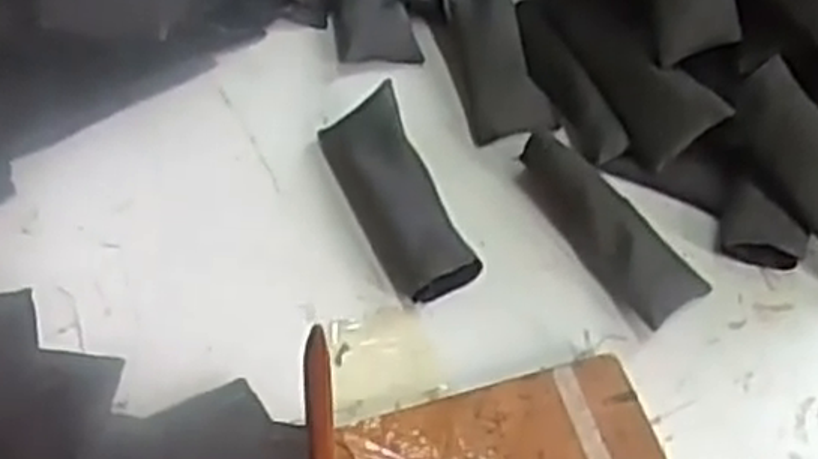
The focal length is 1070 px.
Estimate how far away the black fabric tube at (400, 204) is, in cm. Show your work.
Edges: (353, 108), (446, 294)
Physical span ~ 9.5 cm
Apparent span = sqrt((446 - 353)**2 + (294 - 108)**2) = 208 px
Distance from the camera = focal length * physical span / apparent span = 1070 * 9.5 / 208 = 48.9 cm
